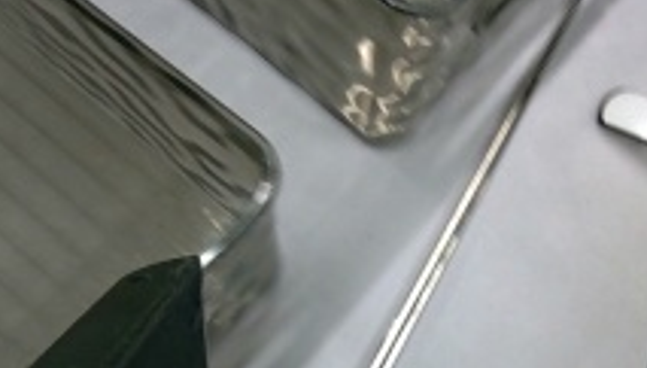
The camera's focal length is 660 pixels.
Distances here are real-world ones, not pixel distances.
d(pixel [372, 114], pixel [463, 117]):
0.04 m.
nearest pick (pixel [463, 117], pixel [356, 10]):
Pixel [356, 10].
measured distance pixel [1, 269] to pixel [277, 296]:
0.08 m.
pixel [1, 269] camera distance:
0.20 m.
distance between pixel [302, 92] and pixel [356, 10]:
0.07 m.
